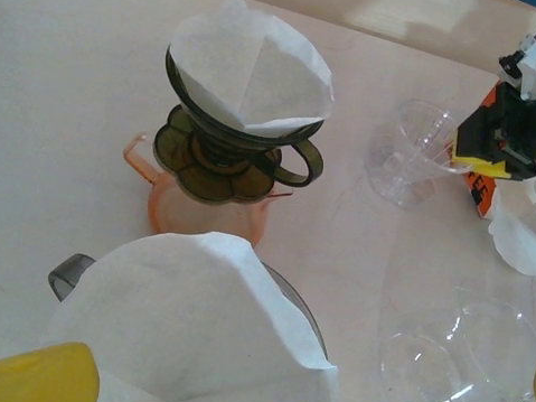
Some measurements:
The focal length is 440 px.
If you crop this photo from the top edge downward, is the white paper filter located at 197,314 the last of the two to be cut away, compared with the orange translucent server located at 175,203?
yes
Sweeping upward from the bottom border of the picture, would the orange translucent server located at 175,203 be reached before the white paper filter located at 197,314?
no
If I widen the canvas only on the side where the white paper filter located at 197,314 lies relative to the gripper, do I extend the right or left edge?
left
